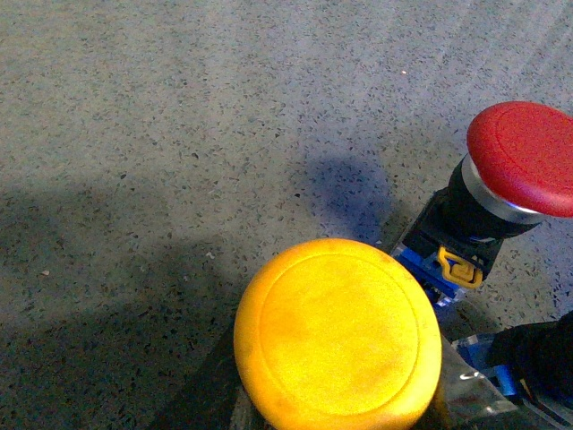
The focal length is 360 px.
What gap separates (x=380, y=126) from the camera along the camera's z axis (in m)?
0.200

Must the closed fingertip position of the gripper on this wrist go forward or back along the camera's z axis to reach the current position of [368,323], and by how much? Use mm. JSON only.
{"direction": "back", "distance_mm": 35}

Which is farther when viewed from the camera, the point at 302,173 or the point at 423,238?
the point at 302,173

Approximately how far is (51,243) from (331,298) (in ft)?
0.428

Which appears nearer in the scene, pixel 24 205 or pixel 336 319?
pixel 336 319

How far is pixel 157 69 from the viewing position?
21.2 cm

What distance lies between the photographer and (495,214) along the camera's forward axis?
100 mm

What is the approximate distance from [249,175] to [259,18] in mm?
147

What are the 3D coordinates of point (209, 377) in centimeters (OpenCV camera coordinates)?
(-1.5, 3.1, 7.0)

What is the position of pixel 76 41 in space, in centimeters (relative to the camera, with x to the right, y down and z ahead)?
(-13.1, -11.2, 22.2)

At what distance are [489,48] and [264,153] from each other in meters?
0.198

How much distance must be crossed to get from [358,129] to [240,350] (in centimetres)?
15.8

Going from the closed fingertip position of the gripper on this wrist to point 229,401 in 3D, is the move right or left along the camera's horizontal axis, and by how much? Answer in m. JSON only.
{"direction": "left", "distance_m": 0.019}

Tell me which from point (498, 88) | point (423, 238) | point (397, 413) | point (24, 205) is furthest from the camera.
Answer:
point (498, 88)

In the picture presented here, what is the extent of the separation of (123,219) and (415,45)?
22.6 centimetres

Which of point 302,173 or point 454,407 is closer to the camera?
point 454,407

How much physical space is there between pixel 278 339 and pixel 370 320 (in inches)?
0.69

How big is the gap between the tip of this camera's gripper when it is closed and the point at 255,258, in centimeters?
5.2

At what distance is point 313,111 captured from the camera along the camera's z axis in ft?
0.665

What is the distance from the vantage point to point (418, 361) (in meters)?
0.065

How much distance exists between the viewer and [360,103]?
21.0 cm

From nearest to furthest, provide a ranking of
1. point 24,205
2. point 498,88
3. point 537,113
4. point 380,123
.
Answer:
point 537,113 → point 24,205 → point 380,123 → point 498,88

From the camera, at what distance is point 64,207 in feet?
0.509

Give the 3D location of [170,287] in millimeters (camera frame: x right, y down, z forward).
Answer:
(-45, 26, 140)

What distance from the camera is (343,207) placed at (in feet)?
0.549

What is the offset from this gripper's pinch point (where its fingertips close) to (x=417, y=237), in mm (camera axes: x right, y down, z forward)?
(38, -15, 26)

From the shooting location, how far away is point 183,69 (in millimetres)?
214
